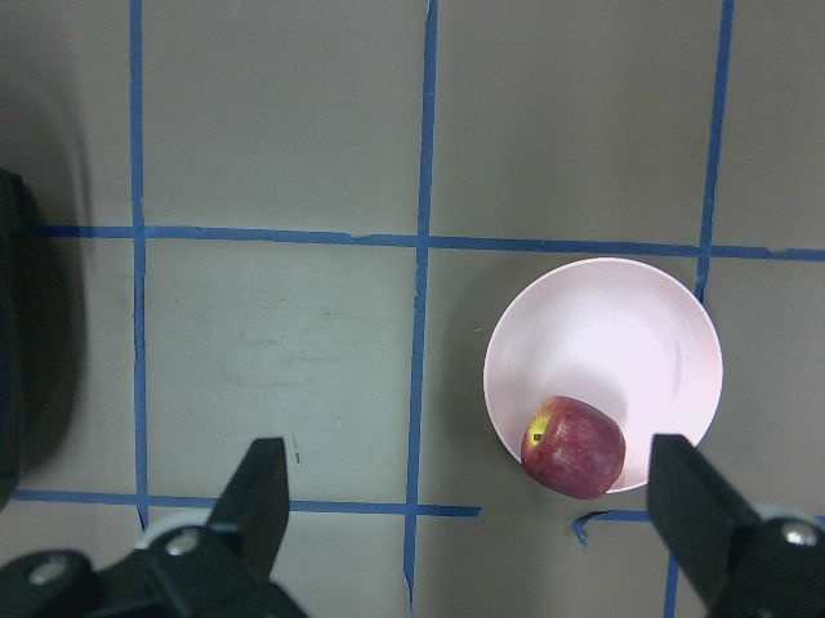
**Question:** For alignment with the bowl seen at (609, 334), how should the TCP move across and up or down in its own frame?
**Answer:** 139 mm to the right; 57 mm down.

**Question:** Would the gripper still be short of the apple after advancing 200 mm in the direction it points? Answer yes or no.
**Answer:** Yes.

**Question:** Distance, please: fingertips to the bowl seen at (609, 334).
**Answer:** About 384 mm.

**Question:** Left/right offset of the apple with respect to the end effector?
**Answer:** 94 mm to the right.

